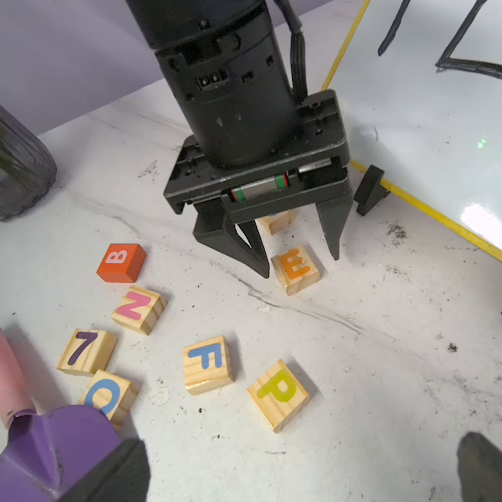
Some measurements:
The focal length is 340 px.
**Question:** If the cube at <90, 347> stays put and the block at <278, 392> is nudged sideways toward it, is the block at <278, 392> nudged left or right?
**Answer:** Left

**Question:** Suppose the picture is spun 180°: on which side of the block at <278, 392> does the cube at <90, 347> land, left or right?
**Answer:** Right

